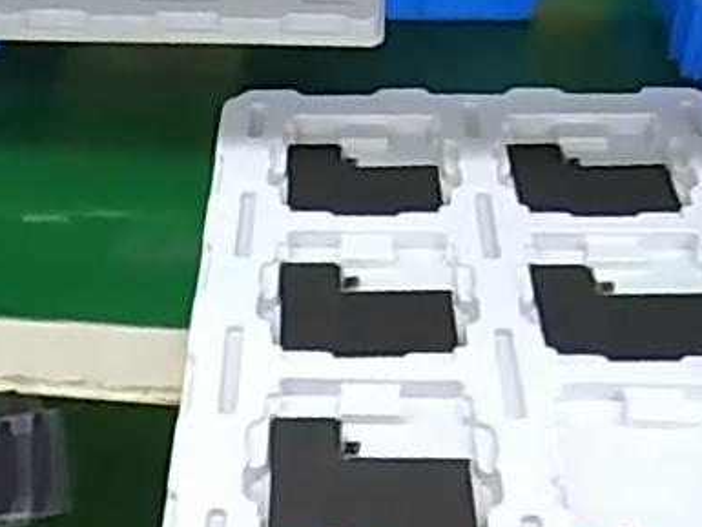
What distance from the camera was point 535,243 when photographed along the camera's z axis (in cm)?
51.8

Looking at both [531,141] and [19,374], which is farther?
[531,141]

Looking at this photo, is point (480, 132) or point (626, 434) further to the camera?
point (480, 132)

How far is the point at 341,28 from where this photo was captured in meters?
0.538

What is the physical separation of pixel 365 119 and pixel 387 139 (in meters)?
0.018

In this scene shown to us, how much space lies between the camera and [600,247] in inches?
20.40

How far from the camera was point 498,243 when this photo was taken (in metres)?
0.513

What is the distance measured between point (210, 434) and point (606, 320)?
0.186m

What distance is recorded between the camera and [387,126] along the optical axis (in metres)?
0.583

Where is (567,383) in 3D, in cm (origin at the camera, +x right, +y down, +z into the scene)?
(9.1, 5.0, 46.2)

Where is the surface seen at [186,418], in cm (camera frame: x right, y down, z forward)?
(-6.8, 6.3, 43.7)

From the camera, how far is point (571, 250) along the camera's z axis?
0.517 metres

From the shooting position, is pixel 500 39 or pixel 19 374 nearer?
pixel 19 374

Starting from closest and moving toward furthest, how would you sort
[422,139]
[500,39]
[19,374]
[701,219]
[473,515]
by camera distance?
1. [473,515]
2. [19,374]
3. [701,219]
4. [422,139]
5. [500,39]

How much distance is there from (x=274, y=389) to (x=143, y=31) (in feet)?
0.707

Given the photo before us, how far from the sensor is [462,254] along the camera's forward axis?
507 millimetres

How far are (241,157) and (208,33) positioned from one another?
0.068 meters

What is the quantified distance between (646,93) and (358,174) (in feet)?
0.553

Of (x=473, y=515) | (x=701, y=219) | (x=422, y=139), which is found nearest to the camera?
(x=473, y=515)

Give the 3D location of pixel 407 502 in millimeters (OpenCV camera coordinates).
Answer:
(21, 92, 422)

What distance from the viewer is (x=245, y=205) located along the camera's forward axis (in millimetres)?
529

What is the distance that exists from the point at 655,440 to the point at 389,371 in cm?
11.1

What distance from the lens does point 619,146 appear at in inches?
22.68
